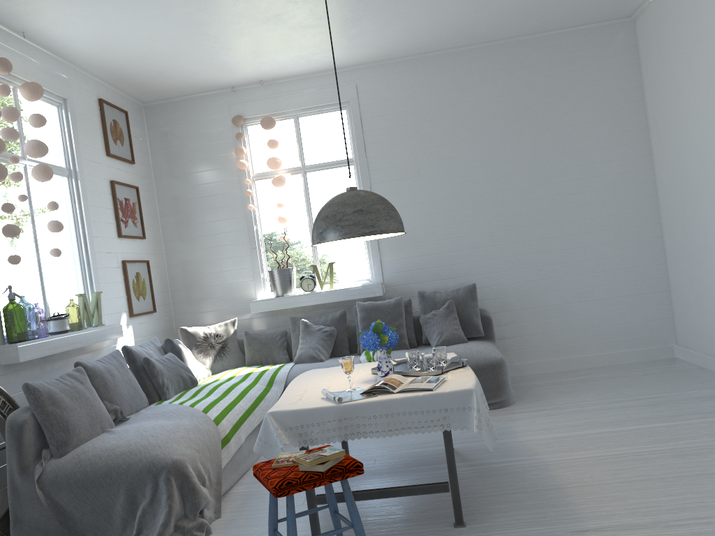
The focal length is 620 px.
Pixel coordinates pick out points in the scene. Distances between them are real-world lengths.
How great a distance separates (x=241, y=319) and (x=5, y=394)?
3.23 metres

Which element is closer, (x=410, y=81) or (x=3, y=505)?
(x=3, y=505)

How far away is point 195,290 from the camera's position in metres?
7.25

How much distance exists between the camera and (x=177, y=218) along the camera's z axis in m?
7.25

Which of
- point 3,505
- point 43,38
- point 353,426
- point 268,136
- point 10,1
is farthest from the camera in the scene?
point 268,136

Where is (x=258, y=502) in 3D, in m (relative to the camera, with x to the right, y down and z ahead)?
(-0.64, 1.45, 4.00)

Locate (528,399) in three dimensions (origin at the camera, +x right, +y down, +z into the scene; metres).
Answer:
(1.58, 1.11, 5.71)

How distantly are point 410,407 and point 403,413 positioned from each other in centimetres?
4

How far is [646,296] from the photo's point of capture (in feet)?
22.0

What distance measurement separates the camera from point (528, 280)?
22.4 ft

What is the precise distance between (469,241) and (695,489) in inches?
156

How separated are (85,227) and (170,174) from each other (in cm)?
178

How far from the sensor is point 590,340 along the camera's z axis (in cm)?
679

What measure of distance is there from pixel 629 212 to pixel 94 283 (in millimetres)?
5502

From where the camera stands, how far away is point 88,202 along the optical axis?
18.9 ft

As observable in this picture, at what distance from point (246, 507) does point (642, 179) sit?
531cm

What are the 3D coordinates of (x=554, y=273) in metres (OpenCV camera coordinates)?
(2.17, -0.06, 6.80)

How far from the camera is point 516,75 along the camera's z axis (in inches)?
267

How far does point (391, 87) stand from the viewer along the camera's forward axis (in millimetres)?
6938

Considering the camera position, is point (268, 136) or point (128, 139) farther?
point (268, 136)

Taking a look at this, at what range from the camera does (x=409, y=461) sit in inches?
173

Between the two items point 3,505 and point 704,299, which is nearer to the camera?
point 3,505

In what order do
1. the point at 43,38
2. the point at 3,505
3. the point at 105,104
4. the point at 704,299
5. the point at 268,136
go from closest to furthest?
the point at 3,505 → the point at 43,38 → the point at 704,299 → the point at 105,104 → the point at 268,136
